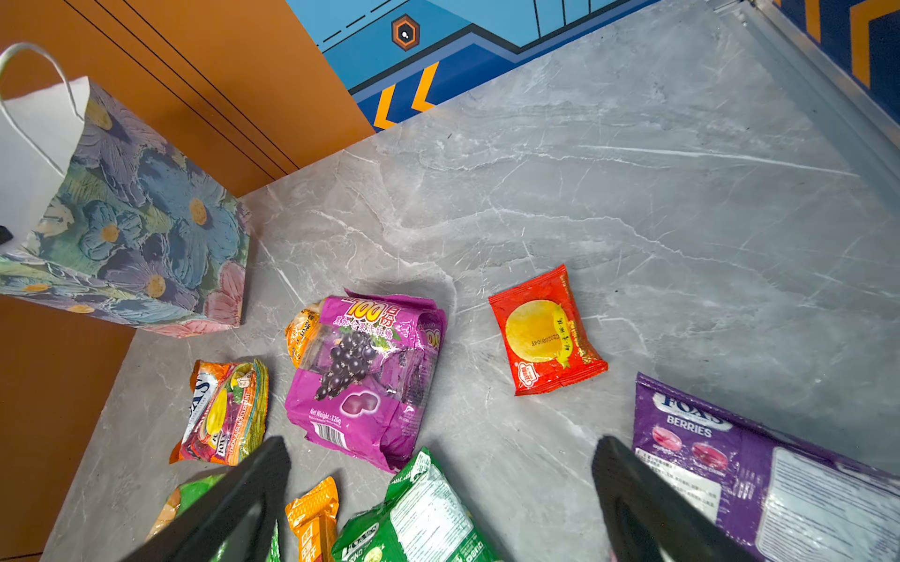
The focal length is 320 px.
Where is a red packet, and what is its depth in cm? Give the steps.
Pixel: (554, 358)
Edges: (520, 285), (564, 385)
Apparent size = √((564 - 520)² + (385 - 285)²) = 109 px
Real size ≈ 10.1 cm
Distance = focal length · real size / apparent size = 320 · 10.1 / 109 = 29.7 cm
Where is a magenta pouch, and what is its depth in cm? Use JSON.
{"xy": [357, 395], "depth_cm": 31.1}
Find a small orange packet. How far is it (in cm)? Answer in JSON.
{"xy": [311, 512], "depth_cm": 33.2}
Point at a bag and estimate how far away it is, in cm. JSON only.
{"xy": [126, 247], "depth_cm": 36.6}
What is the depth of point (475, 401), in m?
0.319
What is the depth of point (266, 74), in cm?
53.4
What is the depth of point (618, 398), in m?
0.271
